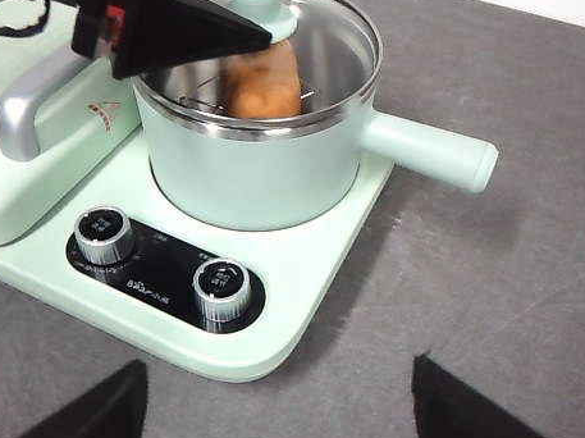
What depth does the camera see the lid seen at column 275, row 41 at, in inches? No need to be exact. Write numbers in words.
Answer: Thirteen inches
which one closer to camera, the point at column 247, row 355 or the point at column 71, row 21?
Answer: The point at column 247, row 355
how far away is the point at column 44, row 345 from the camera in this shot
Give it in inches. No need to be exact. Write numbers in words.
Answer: Fifteen inches
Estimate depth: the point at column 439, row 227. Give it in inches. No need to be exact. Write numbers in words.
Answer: Eighteen inches
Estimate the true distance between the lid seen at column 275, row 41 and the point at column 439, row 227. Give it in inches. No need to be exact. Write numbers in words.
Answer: Eight inches
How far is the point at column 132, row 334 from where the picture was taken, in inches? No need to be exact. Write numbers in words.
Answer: Thirteen inches
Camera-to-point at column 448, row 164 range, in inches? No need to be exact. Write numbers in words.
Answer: Fourteen inches
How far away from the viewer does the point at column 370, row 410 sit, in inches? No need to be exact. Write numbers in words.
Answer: Fourteen inches
